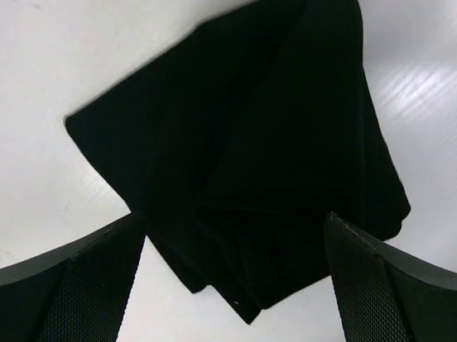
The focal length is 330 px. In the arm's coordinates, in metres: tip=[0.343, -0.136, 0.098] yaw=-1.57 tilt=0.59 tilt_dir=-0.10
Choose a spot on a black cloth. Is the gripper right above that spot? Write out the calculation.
Black cloth: at (242, 135)
Spot straight below the gripper: (230, 176)
Gap right in the image ≈ 0.008 m
Gap up in the image ≈ 0.026 m
Image right, in the arm's axes = (cos(yaw), sin(yaw)) = (cos(-1.57), sin(-1.57)) = (0.001, -1.000)
Image up, in the arm's axes = (-sin(yaw), cos(yaw)) = (1.000, 0.001)
Move = gap right · image right + gap up · image up = 0.008 · (0.001, -1.000) + 0.026 · (1.000, 0.001) = (0.026, -0.008) m
New position = tip + move = (0.343, -0.136) + (0.026, -0.008) = (0.369, -0.144) m
Distance to move = √(0.026² + (-0.008)²) = 0.027 m
Lined up (within 0.02 m)? 0.027 ≥ 0.02, so no
